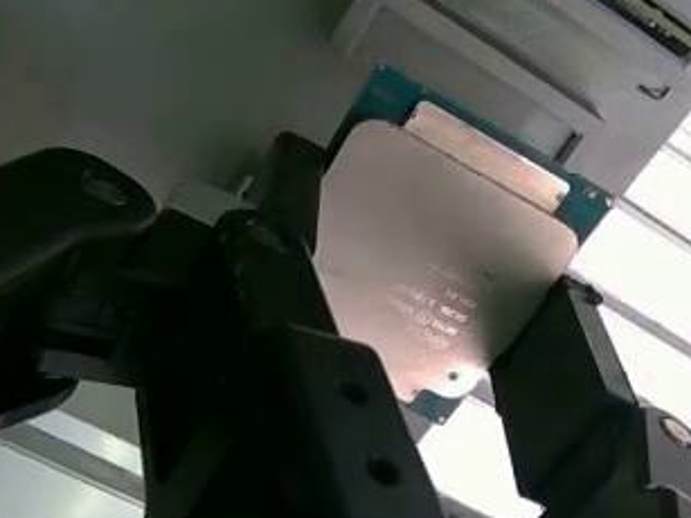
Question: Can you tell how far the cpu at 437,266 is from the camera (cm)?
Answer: 14.3 centimetres

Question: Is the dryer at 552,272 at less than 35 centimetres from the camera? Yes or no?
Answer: not in view

